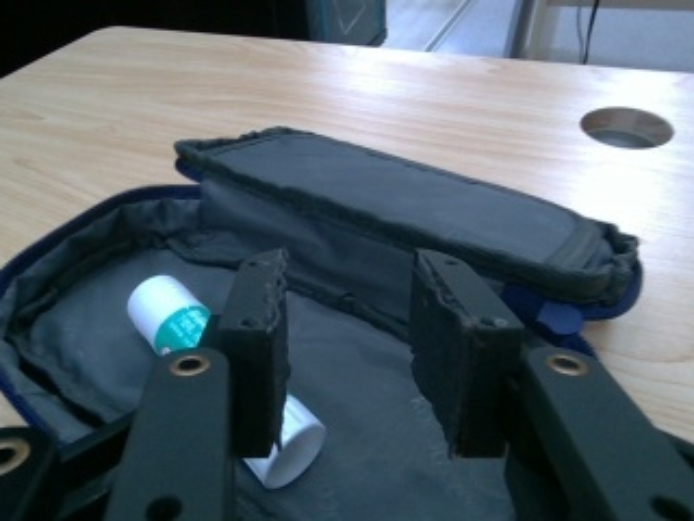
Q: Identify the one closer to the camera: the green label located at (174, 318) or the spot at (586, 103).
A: the green label located at (174, 318)
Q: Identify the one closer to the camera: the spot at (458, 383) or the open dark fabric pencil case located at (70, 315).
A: the spot at (458, 383)
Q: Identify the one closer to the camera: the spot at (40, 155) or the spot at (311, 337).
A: the spot at (311, 337)
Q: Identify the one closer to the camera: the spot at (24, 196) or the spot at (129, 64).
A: the spot at (24, 196)
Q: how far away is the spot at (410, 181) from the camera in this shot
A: about 9.0 inches
